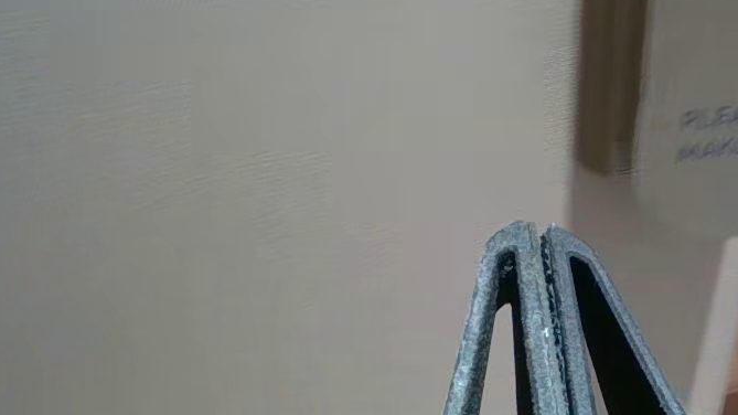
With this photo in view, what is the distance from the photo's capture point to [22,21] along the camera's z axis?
0.748 feet

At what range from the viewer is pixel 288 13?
0.24 metres

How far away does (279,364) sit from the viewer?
0.30 m

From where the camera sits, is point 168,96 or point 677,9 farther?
point 168,96

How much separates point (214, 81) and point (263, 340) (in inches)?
4.19

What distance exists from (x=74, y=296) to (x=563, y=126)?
190 mm

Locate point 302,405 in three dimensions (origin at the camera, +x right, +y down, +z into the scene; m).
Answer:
(-0.028, 0.087, 0.313)

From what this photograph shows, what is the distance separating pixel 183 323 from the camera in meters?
0.28

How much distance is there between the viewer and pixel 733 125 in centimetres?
21.0

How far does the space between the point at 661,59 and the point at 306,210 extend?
136 mm

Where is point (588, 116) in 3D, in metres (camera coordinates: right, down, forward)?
(0.083, -0.035, 0.268)

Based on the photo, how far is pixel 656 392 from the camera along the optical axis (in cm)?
8.4

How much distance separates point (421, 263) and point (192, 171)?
0.310ft

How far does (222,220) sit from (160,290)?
0.119 ft

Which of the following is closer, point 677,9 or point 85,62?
point 677,9

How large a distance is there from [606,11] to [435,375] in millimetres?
170

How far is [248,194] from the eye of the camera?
26.5 centimetres

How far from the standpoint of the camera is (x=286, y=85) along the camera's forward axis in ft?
0.82

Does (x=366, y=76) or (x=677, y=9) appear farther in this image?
(x=366, y=76)

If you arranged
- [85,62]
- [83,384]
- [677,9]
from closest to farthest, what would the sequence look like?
[677,9] → [85,62] → [83,384]

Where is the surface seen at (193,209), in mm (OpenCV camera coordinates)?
(-60, 1, 263)

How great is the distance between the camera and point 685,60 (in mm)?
199

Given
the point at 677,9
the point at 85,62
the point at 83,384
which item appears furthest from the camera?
the point at 83,384
